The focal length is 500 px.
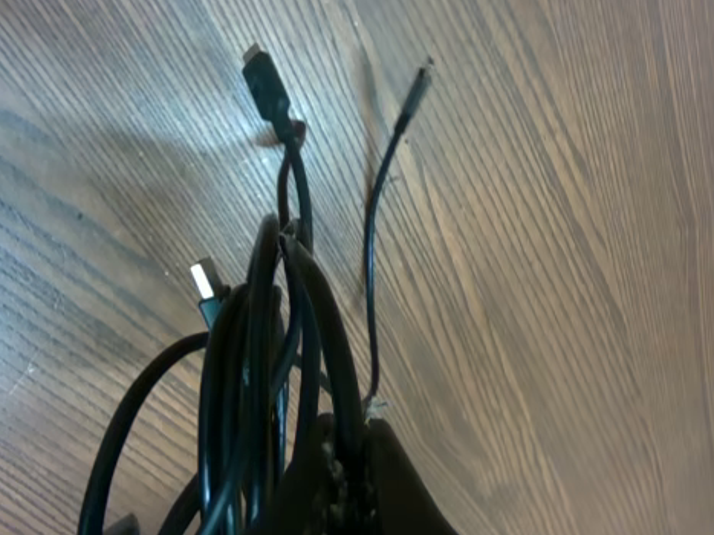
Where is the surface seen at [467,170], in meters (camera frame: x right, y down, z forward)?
(0.072, -0.063, 0.324)

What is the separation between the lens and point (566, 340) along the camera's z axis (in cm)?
41.9

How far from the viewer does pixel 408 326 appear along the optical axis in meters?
0.35

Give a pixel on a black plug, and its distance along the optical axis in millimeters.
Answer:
(268, 90), 258 millimeters

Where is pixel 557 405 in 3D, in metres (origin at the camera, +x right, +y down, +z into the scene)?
(0.180, 0.124, 0.443)

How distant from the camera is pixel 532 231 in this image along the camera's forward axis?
1.196 feet

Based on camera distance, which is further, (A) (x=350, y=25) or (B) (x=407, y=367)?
(B) (x=407, y=367)

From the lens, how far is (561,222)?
1.225ft

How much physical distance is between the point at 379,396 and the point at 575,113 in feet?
0.80

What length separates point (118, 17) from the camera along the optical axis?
22.3cm

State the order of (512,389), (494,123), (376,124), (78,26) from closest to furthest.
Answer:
1. (78,26)
2. (376,124)
3. (494,123)
4. (512,389)

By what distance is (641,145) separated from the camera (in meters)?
0.38

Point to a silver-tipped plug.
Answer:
(208,282)

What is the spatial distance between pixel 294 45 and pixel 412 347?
210 mm

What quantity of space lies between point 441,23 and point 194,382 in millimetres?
255

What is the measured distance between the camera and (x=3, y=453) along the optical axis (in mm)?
263

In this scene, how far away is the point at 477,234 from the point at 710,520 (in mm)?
624

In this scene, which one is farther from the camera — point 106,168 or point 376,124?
point 376,124

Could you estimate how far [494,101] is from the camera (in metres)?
0.32
